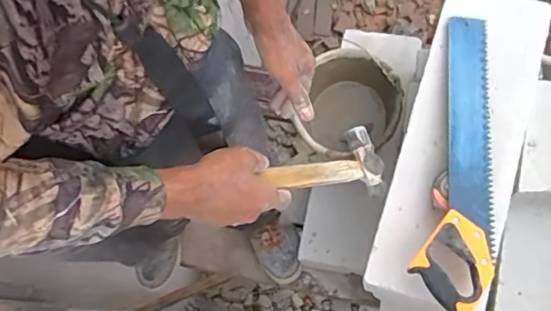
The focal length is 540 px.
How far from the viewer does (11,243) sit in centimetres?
41.4

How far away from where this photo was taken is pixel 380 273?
86.7cm

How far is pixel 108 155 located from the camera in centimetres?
52.5

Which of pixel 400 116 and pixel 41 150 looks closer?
pixel 41 150

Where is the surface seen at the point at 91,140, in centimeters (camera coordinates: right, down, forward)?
(-15.8, -1.2, 49.8)

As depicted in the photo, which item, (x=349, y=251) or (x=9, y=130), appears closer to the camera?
(x=9, y=130)

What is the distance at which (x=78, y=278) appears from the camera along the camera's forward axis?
1.952 metres

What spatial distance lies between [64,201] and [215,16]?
230 mm

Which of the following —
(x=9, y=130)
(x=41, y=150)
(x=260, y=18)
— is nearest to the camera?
(x=9, y=130)

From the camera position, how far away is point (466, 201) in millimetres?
841

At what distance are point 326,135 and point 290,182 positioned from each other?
1.845 ft

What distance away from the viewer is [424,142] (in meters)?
0.939

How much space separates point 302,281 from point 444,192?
56.2cm

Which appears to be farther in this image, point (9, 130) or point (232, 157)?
point (232, 157)

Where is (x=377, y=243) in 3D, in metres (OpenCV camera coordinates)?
(0.174, 0.148, 0.895)

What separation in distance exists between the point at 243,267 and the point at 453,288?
717 millimetres

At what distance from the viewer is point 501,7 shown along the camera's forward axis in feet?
3.301

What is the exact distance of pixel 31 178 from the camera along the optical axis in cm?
42.9

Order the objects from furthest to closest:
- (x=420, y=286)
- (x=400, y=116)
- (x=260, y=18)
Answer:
(x=400, y=116), (x=420, y=286), (x=260, y=18)

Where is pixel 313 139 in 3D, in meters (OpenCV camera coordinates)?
(0.086, -0.033, 1.184)

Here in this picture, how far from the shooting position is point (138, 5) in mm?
421

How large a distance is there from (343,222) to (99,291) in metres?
1.234

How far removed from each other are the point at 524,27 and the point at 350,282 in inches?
27.20
